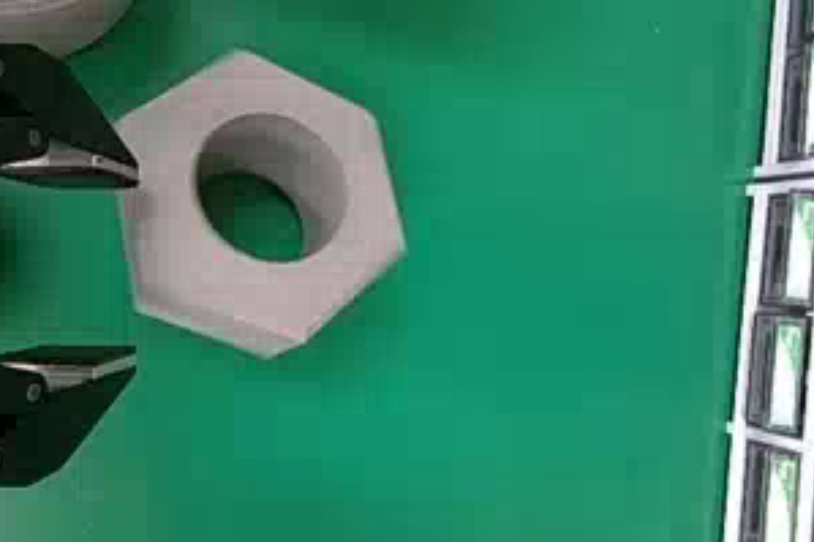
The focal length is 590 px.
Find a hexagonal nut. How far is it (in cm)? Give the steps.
Position in the image: (246, 121)
Edge pixels: (222, 62), (288, 349)
Span in the image = √((288 - 222)² + (349 - 62)²) = 294 px
True span ≈ 9.9 cm
Distance = focal length × true span / span in the image = 590 × 9.9 / 294 = 19.9 cm
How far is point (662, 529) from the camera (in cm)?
36.2
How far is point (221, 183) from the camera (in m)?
0.235
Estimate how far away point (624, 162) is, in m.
0.342
